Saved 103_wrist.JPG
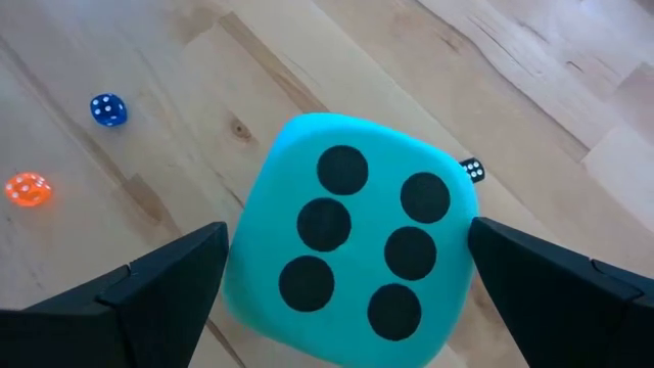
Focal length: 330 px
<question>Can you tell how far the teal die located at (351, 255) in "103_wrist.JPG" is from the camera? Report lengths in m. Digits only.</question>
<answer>0.10</answer>
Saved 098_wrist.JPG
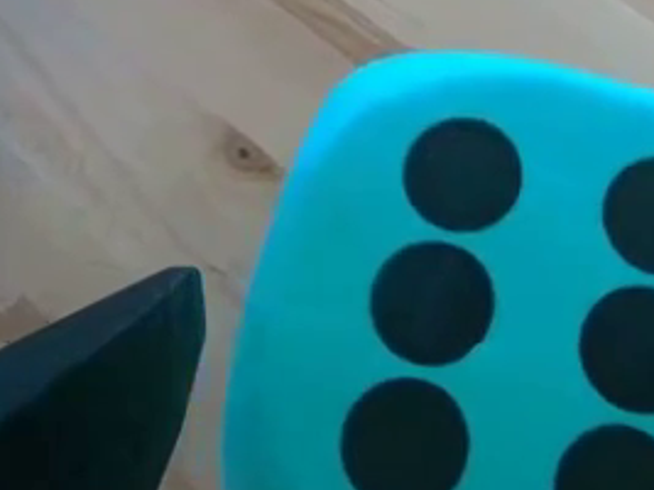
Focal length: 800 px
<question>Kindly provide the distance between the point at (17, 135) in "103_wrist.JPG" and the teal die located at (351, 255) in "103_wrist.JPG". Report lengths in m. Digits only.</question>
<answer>0.22</answer>
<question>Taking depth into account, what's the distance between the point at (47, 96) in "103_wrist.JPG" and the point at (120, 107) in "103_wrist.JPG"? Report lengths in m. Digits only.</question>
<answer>0.05</answer>
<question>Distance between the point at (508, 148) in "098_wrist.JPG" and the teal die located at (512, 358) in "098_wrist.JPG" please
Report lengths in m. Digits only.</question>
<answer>0.03</answer>
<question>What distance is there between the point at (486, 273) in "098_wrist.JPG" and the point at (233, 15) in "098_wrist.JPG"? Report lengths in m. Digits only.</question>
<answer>0.13</answer>
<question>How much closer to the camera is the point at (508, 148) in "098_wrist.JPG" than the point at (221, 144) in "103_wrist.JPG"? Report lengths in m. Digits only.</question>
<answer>0.09</answer>
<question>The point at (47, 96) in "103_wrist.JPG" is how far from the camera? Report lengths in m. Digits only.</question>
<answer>0.20</answer>
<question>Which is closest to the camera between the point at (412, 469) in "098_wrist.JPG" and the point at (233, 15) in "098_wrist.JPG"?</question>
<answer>point at (412, 469) in "098_wrist.JPG"</answer>
